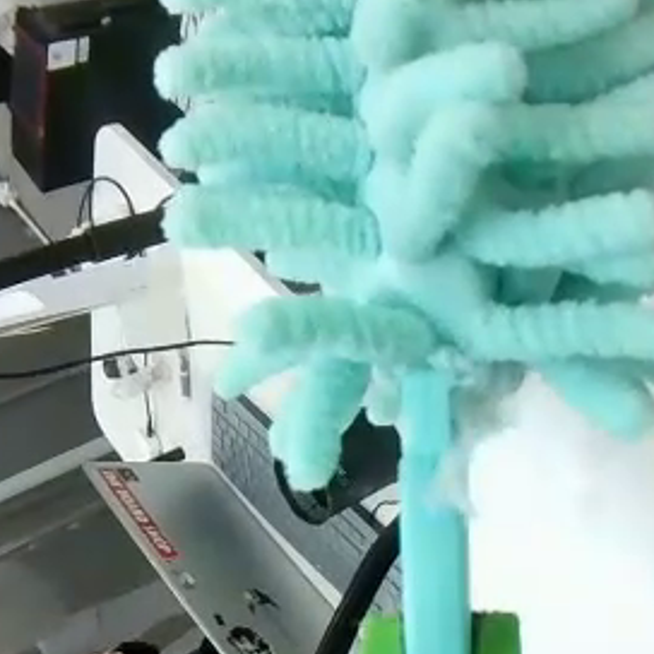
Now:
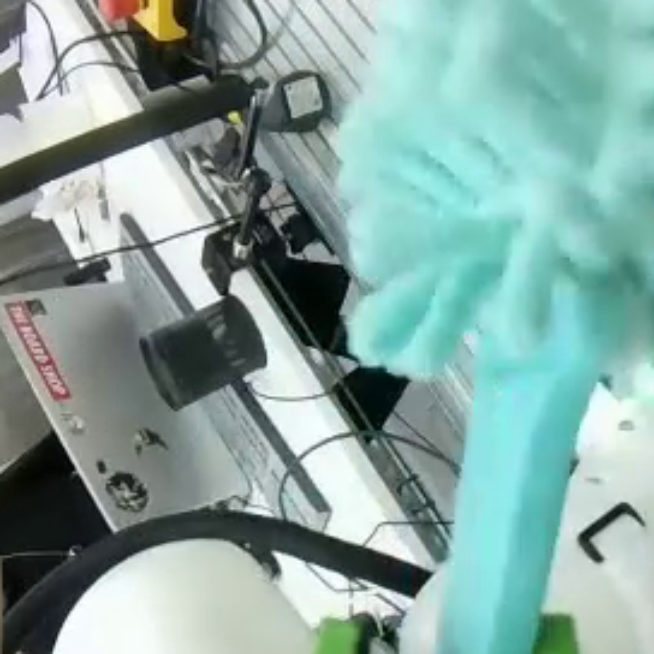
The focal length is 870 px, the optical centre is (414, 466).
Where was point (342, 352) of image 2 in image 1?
hidden
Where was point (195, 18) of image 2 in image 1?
hidden
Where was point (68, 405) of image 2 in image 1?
[176, 562]
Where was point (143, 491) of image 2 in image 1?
[264, 645]
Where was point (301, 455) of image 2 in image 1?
hidden
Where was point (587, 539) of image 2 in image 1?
out of view
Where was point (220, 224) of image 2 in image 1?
hidden
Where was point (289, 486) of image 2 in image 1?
hidden
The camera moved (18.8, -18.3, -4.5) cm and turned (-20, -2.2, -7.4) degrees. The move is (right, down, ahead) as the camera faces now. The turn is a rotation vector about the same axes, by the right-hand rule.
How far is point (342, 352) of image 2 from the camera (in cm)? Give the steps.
In image 1: hidden, so can't triangulate
Depth by eye ≈ 79.8 cm
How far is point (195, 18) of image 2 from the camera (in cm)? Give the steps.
In image 1: hidden, so can't triangulate
Depth by eye ≈ 78.7 cm
